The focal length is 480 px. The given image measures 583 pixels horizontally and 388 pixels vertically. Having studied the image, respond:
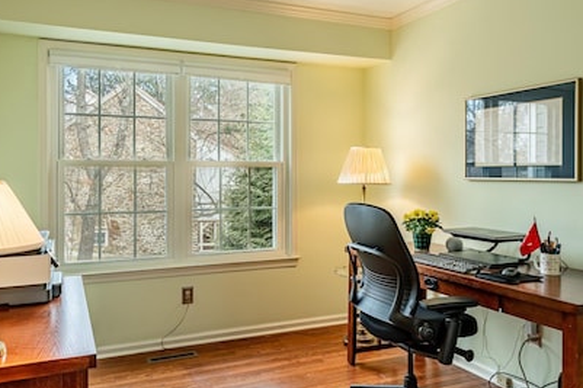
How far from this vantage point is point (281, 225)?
3776 millimetres

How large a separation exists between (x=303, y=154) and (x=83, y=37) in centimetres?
179

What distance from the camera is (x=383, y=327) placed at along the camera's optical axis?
2.33m

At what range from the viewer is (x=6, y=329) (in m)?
1.53

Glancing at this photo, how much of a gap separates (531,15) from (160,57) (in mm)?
2289

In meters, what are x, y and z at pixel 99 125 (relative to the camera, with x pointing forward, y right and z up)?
(3.15, -1.30, 0.46)

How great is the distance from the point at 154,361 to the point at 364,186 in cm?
200

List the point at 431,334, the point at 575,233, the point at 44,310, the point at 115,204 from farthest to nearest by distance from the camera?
the point at 115,204, the point at 575,233, the point at 431,334, the point at 44,310

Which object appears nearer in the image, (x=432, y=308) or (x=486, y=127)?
(x=432, y=308)

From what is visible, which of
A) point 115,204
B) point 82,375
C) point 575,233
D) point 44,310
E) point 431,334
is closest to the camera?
point 82,375

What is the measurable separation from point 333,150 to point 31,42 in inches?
90.9

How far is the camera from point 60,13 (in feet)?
8.84

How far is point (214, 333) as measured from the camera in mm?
3472

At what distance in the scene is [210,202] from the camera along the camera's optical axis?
139 inches

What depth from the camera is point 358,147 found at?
368 cm

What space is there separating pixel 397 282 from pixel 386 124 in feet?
6.15

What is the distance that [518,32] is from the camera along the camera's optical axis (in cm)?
278

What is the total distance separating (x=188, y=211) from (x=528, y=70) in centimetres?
230

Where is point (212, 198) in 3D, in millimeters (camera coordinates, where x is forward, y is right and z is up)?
(3531, -589, -31)

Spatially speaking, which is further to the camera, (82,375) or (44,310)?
(44,310)

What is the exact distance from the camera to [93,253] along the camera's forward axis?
3161 mm

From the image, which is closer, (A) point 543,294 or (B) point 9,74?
(A) point 543,294

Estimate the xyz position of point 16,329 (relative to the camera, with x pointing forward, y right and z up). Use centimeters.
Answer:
(153, -91, -45)
